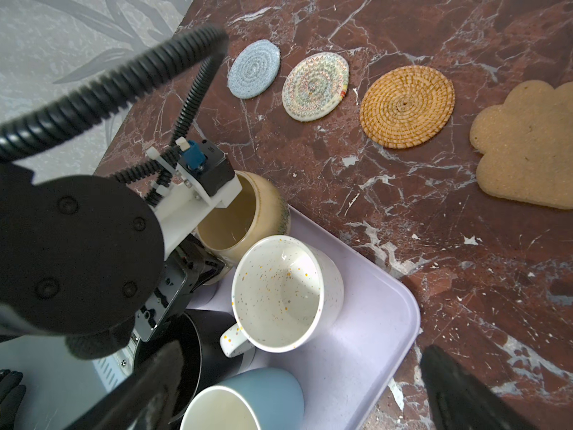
closest to cam between the point at (489,216) and the point at (279,173)?

The point at (489,216)

Verify: the point at (126,153) has smaller depth from the camera than the point at (548,405).

No

Depth to the point at (388,302), please. Answer in metres. A rough figure will do.

0.25 meters

So how far away from us is the point at (514,407) in this picture, in metres? A rough figure will do.

0.19 meters

Q: distance between the point at (388,302) and the point at (523,38), in metres? A rough figure will do.

0.31 meters

What distance separates the point at (126,153) from the point at (514,407), in metres? A rough figure will do.

0.71 meters

How far away from the viewer does the point at (523,38) sit, in metres? A rough figure will do.

0.26 meters

dist the point at (489,216) to the point at (279,173), in metres? A rough figure will do.

0.25 meters

